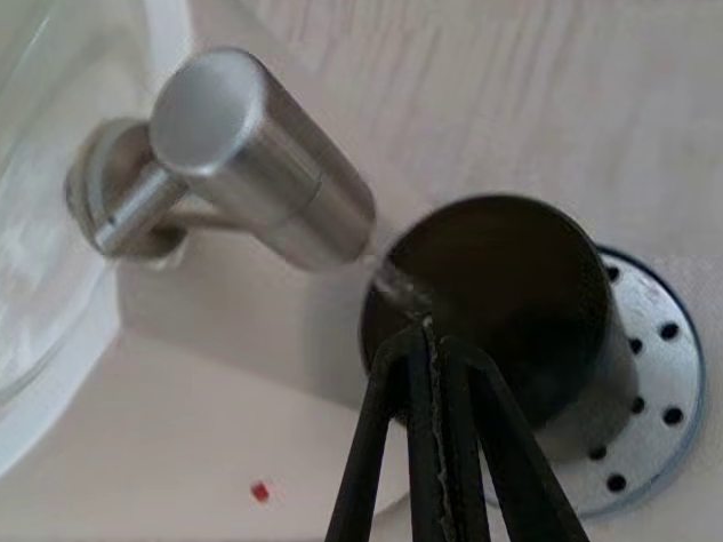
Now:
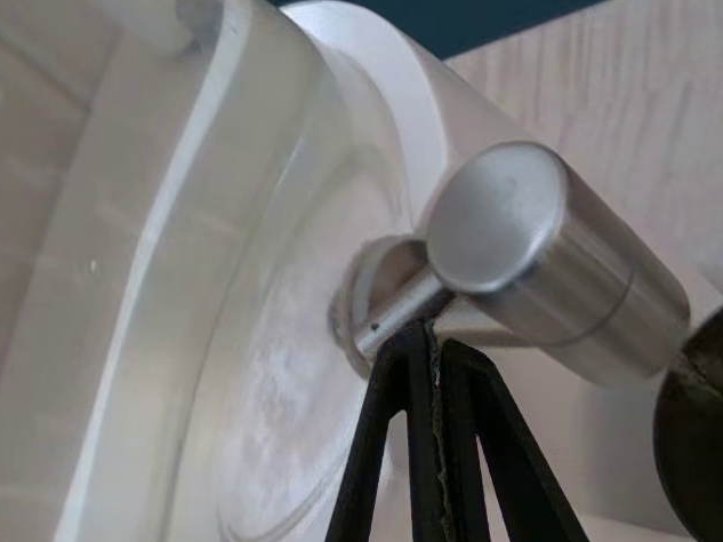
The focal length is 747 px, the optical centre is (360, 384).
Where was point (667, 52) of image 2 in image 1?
out of view
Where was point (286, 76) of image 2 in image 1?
out of view
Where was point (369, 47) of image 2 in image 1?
out of view
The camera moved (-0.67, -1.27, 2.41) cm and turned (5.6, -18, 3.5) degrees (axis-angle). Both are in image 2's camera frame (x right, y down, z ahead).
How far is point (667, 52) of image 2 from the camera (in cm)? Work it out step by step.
Match in image 1: out of view, so can't triangulate
Estimated depth ≈ 41.1 cm
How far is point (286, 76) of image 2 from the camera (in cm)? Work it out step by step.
Match in image 1: out of view, so can't triangulate
Estimated depth ≈ 17.4 cm
